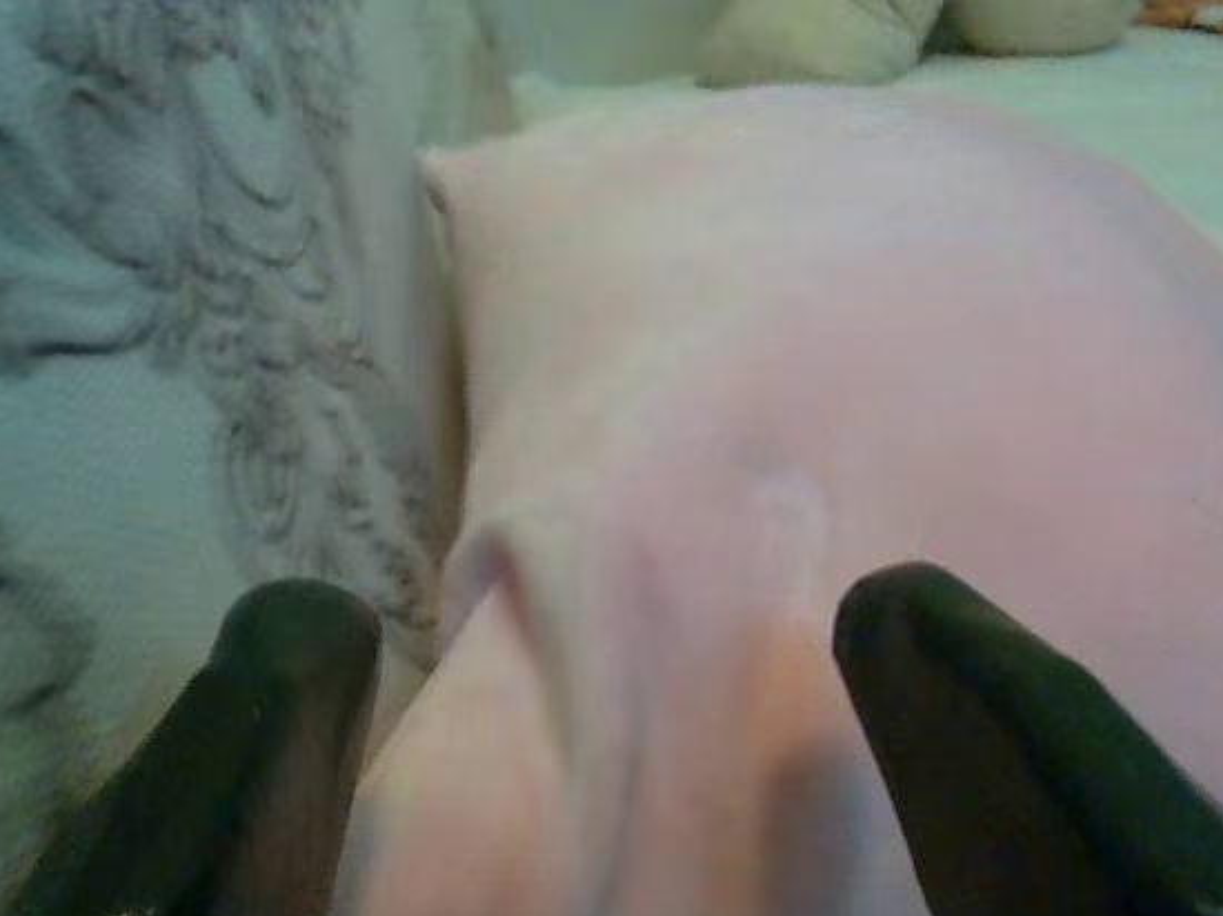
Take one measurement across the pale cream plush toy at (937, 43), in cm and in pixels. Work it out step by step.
True span ≈ 44.8 cm
Opposite edges: (708, 43), (1115, 43)
Span in the image = 1115 − 708 = 407 px
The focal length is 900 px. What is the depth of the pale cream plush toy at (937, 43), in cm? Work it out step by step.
Depth = focal length × true span / span in the image = 900 × 44.8 / 407 = 99.1 cm
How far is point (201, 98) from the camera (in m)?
0.14
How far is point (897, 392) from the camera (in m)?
0.17
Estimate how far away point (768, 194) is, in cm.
23.8
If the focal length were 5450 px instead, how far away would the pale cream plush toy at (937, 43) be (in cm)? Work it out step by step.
Depth = focal length × true span / span in the image = 5450 × 44.8 / 407 = 599.9 cm
